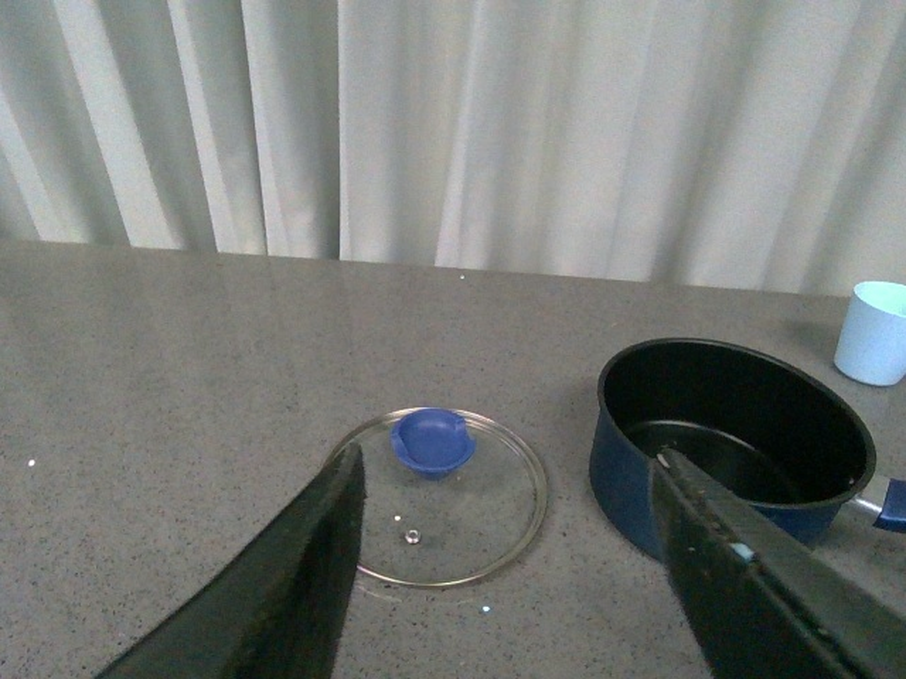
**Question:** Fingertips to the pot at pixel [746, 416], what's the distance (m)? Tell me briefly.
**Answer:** Approximately 0.414 m.

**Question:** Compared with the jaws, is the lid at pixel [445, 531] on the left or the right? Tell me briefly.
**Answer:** Left.

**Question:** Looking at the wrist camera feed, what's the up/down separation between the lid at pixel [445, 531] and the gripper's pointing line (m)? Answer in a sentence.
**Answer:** Jog 0.232 m down.

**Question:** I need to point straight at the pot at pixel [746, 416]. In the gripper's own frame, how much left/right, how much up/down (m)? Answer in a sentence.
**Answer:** Move 0.226 m right and 0.201 m down.

